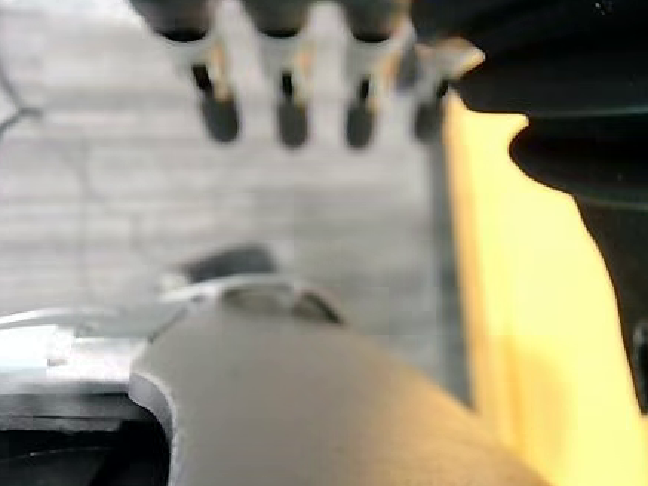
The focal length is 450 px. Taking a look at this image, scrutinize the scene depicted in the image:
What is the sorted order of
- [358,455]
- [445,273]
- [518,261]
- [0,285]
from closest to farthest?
1. [358,455]
2. [518,261]
3. [0,285]
4. [445,273]

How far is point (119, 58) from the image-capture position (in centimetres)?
55.6

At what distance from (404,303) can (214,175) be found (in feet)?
0.961

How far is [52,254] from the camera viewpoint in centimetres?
51.1

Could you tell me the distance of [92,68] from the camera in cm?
54.8

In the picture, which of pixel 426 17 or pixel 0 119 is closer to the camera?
pixel 426 17

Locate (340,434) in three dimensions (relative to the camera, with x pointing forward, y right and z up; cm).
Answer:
(6.8, 0.2, -2.8)

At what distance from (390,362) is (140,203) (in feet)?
1.658

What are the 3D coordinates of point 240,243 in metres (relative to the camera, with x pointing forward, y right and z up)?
(0.556, -0.103, 0.000)

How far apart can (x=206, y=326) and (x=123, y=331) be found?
20mm

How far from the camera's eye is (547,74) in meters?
0.061

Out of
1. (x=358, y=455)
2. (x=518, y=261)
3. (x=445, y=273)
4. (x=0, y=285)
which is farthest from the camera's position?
(x=445, y=273)

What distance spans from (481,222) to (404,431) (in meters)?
0.394

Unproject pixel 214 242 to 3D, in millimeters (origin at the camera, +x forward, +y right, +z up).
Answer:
(550, -135, 2)

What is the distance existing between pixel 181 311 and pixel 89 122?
0.507 metres

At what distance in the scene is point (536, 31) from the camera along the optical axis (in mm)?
61

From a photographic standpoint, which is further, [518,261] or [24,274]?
[24,274]

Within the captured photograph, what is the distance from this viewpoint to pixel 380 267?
1.929 ft

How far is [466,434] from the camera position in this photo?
0.072 meters

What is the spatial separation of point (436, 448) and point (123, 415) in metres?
0.061

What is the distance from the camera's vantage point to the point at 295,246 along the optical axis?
56.9 cm

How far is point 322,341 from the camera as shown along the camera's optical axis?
103mm

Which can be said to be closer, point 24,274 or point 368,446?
point 368,446
